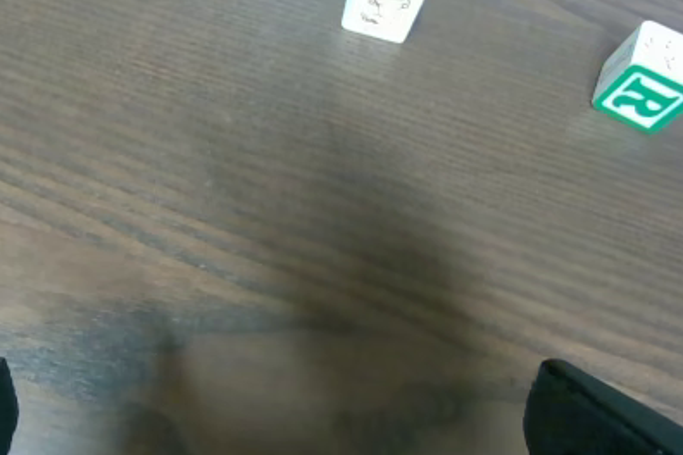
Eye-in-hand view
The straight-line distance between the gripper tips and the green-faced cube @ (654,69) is 22.2 cm.
